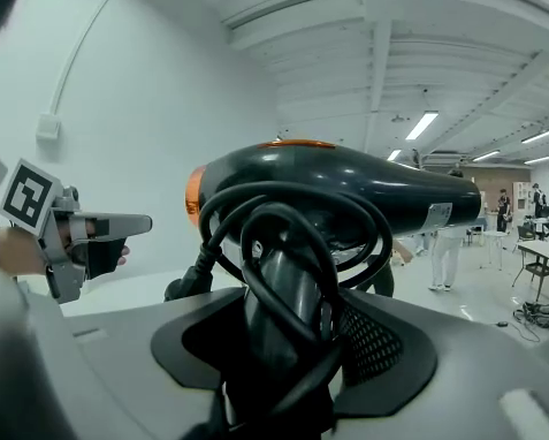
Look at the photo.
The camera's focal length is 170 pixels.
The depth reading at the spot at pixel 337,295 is 96 millimeters.
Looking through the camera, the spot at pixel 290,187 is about 97 millimeters away.
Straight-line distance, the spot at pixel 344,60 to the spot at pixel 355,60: 117 millimeters.
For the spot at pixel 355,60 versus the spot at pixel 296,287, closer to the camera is the spot at pixel 296,287.
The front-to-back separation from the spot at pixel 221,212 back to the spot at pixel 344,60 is 1241 millimeters.
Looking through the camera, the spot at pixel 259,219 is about 101 millimeters away.
